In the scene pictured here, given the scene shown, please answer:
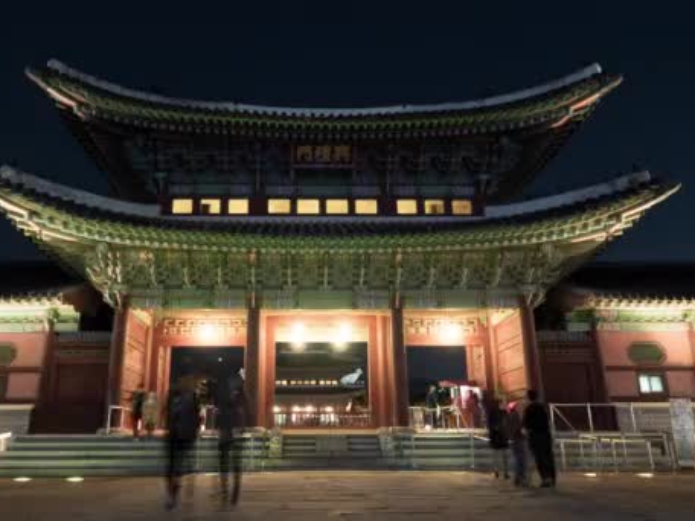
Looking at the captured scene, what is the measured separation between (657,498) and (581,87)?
13678 mm

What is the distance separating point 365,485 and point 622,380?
12.6 metres

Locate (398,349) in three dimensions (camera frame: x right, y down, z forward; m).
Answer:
(1.53, 2.69, 17.11)

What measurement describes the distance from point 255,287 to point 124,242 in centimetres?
406

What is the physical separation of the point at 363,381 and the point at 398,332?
1210 centimetres

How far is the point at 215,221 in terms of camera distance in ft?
60.1

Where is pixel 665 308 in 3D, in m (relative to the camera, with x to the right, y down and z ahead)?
(10.71, 1.62, 19.47)

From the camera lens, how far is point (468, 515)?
6.65 meters

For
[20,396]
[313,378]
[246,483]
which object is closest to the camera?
[246,483]

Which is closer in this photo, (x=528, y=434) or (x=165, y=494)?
(x=165, y=494)

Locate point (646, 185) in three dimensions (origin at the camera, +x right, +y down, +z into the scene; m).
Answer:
(8.22, -2.08, 15.83)

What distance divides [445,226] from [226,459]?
10459 mm

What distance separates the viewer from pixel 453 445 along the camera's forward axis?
15.0 metres

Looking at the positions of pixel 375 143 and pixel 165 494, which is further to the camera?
pixel 375 143

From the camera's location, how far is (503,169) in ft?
66.8

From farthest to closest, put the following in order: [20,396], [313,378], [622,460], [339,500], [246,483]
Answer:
[313,378] > [20,396] > [622,460] > [246,483] > [339,500]

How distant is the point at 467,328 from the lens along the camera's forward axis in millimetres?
20840

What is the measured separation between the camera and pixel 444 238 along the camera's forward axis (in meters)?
16.2

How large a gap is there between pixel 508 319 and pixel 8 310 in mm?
16512

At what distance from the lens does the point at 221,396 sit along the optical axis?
7624 millimetres

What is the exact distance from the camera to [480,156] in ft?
65.0

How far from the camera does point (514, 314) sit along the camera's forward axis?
59.9ft

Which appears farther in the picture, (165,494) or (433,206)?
(433,206)
